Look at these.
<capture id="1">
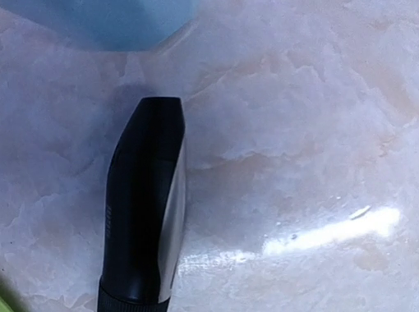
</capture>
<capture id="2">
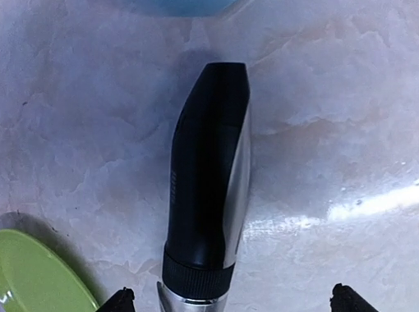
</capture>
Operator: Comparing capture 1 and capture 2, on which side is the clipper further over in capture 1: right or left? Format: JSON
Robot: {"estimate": "left"}
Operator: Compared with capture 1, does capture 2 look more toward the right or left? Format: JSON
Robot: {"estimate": "left"}
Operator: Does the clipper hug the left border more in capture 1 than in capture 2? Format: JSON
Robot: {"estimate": "yes"}
